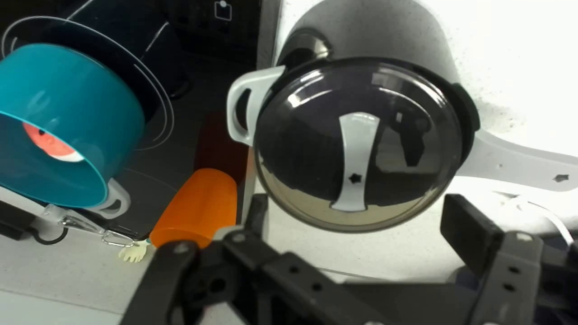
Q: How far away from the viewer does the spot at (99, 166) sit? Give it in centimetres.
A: 23.2 centimetres
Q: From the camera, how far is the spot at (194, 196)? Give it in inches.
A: 12.6 inches
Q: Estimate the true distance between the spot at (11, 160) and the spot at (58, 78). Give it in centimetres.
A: 10.9 centimetres
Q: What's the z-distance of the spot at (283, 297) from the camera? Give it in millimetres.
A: 86 millimetres
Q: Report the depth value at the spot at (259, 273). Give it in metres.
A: 0.093 metres
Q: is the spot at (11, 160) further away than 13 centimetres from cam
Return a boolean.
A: true
